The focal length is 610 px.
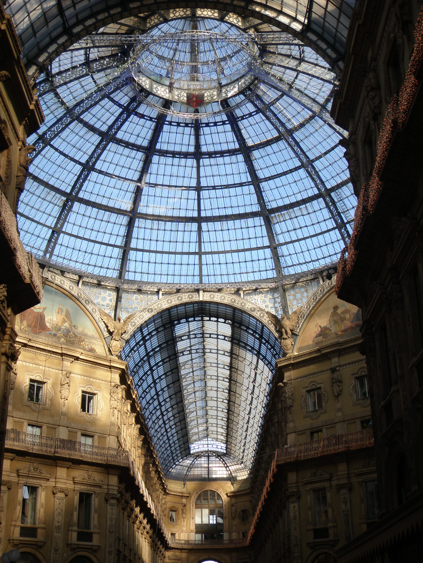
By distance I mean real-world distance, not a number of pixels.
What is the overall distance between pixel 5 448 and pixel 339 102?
27.9 m

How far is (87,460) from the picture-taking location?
41.3 meters

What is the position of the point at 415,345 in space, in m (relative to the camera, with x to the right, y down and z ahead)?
(6.24, 1.95, 18.62)

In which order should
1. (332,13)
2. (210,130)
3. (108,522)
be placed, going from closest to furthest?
(332,13) < (108,522) < (210,130)

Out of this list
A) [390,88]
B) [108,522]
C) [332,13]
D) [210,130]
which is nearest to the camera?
[390,88]

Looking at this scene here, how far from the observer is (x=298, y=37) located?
29234 millimetres

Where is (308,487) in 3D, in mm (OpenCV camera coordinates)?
(6729, 14311, 42219)

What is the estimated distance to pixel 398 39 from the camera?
778 inches

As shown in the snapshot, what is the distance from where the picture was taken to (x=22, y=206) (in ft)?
151

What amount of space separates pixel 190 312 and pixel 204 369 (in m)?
20.6

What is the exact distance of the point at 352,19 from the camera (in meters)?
22.6

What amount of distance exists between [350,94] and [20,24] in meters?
13.8

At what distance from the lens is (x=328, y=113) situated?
4475cm

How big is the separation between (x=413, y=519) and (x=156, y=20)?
3445cm

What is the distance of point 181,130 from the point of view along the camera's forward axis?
50.4 m

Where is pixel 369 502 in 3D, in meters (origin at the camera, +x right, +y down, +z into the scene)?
(10.11, 14.18, 38.94)

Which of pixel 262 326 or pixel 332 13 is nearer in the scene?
pixel 332 13

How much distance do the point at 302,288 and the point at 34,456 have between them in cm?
2451

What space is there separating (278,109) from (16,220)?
96.9 feet

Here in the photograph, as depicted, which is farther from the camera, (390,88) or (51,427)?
(51,427)

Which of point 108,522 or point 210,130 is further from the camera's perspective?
point 210,130

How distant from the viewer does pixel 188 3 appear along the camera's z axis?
3062 cm

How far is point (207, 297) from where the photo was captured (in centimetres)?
5253
